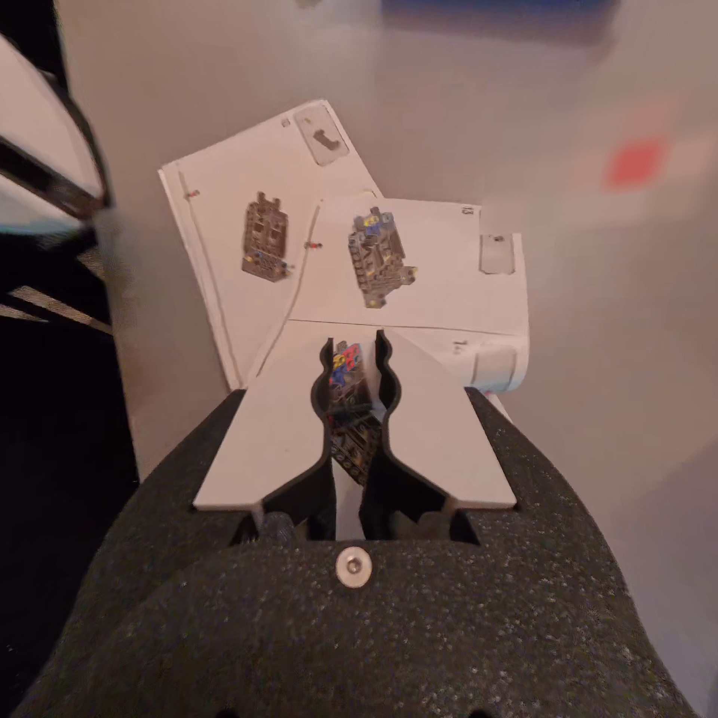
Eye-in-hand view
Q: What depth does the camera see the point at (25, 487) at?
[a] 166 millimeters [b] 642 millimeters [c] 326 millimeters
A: a
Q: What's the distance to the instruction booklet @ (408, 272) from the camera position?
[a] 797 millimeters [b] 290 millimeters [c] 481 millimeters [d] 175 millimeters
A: d
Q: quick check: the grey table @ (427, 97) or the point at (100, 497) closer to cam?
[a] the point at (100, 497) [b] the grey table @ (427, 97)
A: a
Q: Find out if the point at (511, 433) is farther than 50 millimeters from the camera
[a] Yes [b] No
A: a
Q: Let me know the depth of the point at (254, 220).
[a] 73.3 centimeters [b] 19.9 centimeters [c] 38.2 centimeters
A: b
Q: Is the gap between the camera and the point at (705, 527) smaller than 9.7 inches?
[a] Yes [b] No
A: a
